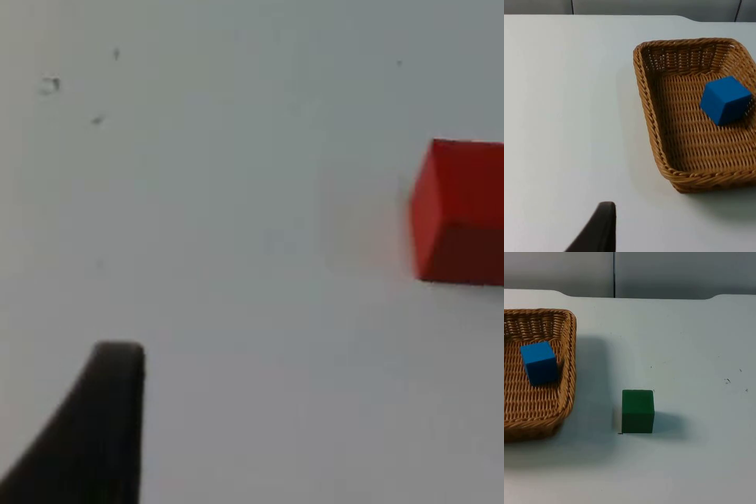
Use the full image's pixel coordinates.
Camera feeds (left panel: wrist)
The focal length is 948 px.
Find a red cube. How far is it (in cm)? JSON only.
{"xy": [481, 211], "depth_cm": 43.1}
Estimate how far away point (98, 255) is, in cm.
47.1
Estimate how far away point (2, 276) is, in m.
0.461
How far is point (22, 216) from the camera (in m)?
0.485
